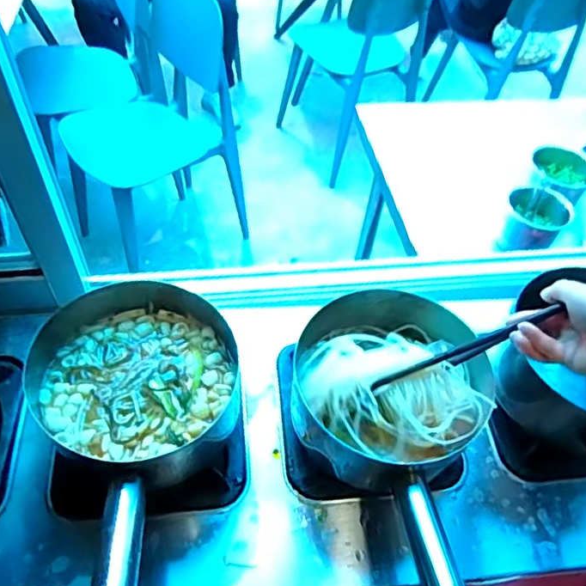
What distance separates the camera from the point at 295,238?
1948mm

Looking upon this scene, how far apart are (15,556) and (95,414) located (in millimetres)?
143

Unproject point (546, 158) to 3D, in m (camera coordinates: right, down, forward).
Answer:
(0.508, -0.266, 1.100)

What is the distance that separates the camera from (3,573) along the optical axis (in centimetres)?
44.3

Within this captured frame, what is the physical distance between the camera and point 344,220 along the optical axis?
191.6 centimetres

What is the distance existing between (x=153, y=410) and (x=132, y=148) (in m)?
1.558

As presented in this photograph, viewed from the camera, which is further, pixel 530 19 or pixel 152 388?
pixel 530 19

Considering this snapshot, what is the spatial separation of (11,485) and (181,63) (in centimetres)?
147.5

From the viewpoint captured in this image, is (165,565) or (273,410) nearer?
(165,565)

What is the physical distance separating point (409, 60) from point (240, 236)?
3.290 feet

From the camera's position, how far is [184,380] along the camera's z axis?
498mm

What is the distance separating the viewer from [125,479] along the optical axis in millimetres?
426

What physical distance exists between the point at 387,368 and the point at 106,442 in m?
0.254

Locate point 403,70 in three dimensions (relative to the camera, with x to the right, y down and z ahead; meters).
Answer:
(0.422, -0.842, 2.134)

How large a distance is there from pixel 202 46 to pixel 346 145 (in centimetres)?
72.3

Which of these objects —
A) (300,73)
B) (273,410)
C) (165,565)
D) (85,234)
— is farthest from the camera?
(300,73)

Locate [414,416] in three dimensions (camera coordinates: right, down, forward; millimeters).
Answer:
(106, 109, 457)

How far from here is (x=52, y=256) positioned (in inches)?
25.56

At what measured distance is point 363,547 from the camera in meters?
0.492

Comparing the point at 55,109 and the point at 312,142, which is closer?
the point at 55,109

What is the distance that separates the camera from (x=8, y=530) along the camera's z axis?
46.9cm

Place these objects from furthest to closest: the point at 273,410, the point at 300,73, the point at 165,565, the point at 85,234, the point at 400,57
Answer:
the point at 300,73 > the point at 400,57 > the point at 85,234 > the point at 273,410 > the point at 165,565

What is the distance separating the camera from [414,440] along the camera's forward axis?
1.504 feet
